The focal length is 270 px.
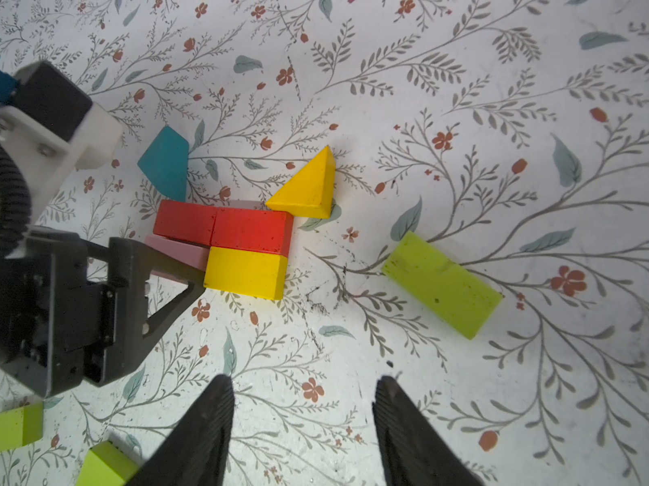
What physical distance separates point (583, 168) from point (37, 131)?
0.296 meters

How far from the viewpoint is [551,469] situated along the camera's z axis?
15.2 cm

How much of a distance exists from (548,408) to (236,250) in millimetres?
206

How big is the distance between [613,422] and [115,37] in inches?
20.94

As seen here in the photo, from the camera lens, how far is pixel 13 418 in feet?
0.731

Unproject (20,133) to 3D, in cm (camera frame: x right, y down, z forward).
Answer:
(-14.8, -5.0, 12.0)

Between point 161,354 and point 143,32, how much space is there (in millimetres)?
334

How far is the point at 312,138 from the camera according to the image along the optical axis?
220mm

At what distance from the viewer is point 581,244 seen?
0.167 meters

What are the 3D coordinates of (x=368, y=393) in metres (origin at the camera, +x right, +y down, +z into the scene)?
(0.027, 0.089, 0.178)

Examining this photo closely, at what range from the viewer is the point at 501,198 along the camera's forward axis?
180mm

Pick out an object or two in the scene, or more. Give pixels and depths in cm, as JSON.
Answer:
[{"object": "red block", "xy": [233, 243], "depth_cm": 20.3}, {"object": "loose lime-green block", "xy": [442, 284], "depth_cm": 16.5}]

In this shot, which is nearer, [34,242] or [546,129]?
[34,242]

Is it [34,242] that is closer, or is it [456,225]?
[34,242]

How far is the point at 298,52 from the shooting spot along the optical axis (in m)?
0.238

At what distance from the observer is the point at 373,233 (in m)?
0.195

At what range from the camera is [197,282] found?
192 millimetres
